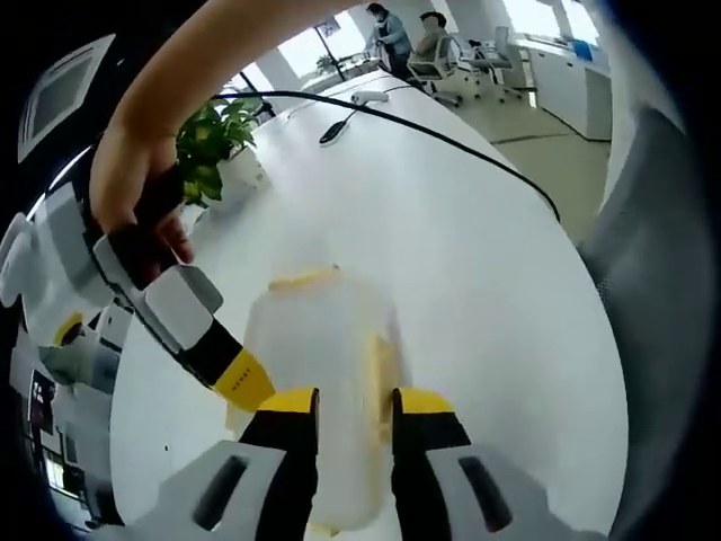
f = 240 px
Estimate the distance that separates the white pot near [238, 179] and the wide white bench near [474, 259]. Use cm. Format: JSON
Answer:
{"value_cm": 51.7}
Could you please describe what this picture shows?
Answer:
A wide-angle view from a gripper with yellow-tipped jaws shows a translucent box with yellow parts on a white table, with a person's arm and another yellow-tipped gripper at the left, and a plant, people and office chairs further away.
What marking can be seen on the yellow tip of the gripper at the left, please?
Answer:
It has a short line of small, dark lettering.
Depth difference? the white pot near [238, 179] vs. the wide white bench near [474, 259]. Use cm. Format: JSON
Answer:
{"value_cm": 26.6}
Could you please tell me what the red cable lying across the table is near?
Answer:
The cable is black, not red; it passes near the plant.
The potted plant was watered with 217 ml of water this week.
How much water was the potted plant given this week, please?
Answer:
217 ml
